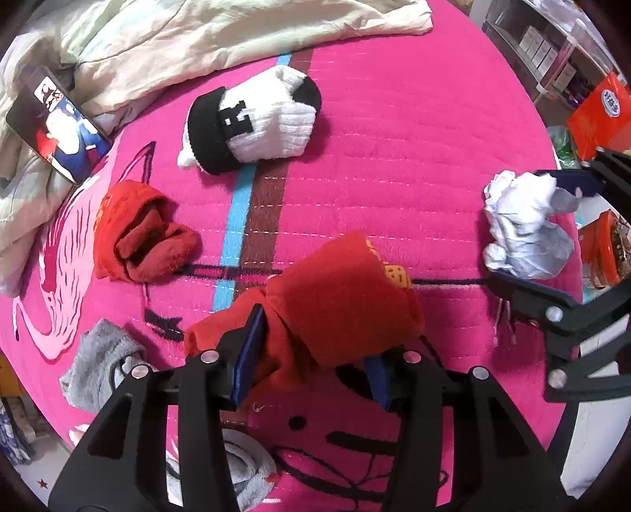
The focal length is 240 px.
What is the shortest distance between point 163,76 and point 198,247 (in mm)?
182

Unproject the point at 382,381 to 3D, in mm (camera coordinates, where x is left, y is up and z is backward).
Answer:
(-23, -41, -66)

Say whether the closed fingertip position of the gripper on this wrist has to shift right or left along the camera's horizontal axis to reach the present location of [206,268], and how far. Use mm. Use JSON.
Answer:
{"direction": "left", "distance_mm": 62}

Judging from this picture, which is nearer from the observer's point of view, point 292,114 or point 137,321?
point 292,114

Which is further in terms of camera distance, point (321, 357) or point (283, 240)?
point (283, 240)

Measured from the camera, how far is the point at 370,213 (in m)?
0.134

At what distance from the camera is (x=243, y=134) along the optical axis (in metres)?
0.113

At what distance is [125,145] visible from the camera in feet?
0.606

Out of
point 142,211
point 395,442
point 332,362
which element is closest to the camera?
point 332,362

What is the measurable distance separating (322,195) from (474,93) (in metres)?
0.191

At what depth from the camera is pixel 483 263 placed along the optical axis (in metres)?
0.119

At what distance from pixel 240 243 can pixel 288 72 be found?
10.9cm

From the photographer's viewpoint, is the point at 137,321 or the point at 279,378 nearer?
the point at 279,378

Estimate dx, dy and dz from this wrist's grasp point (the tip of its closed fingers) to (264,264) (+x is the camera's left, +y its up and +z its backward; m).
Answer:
(0.025, 0.027, -0.004)

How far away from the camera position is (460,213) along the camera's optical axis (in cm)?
12.9

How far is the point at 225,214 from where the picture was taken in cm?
14.5

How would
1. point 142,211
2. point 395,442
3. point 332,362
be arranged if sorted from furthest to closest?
1. point 142,211
2. point 395,442
3. point 332,362

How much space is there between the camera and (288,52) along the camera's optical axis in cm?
18.2

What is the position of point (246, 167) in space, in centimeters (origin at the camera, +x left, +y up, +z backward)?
(4.1, 5.5, -15.0)

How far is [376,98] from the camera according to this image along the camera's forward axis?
0.510 ft

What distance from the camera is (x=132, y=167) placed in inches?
6.81

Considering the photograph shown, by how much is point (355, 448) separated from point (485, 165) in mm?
208

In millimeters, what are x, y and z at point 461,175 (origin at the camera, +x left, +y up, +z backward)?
(-103, 50, -135)

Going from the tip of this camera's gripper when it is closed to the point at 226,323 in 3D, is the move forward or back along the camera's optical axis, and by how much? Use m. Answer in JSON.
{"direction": "back", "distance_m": 0.030}

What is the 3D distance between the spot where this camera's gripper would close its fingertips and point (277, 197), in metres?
0.071

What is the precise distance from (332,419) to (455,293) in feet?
0.324

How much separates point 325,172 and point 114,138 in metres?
0.262
